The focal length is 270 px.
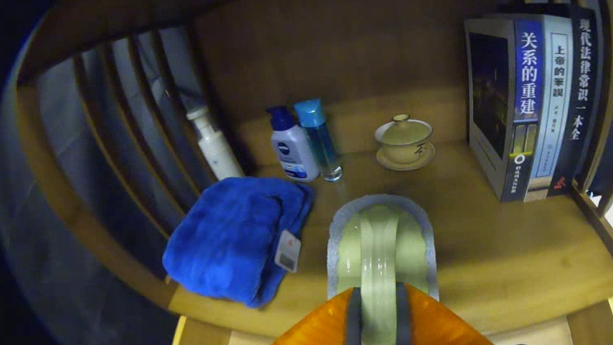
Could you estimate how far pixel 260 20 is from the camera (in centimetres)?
39.0

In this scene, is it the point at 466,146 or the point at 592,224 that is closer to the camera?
the point at 592,224

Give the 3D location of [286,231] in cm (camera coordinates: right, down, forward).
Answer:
(-2.7, 8.1, 31.6)

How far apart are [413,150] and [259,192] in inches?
9.02

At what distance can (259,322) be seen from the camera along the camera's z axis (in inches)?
9.96

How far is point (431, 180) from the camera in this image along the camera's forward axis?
372 mm

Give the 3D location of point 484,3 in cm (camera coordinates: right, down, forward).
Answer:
(24.8, -31.5, 26.5)

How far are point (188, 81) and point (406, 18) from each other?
394 millimetres

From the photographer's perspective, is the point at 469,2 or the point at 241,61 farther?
the point at 241,61

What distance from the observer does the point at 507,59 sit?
0.19 metres

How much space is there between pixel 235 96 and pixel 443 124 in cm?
39.9

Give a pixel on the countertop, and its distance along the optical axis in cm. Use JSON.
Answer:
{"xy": [502, 253], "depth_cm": 21.9}

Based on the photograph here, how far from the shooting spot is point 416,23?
32.9cm

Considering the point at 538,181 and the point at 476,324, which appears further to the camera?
the point at 538,181

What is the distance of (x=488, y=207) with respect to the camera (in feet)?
0.93

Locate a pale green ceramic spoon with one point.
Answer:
[380, 249]

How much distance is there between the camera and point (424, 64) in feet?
1.22

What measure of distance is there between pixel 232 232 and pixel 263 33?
14.40 inches

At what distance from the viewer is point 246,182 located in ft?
1.25
